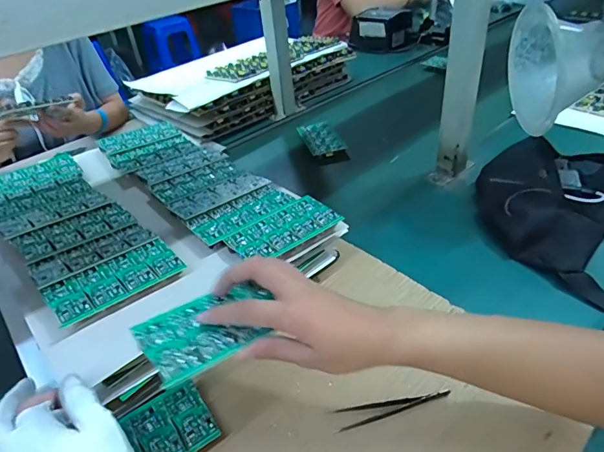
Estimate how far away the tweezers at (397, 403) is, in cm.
44.2
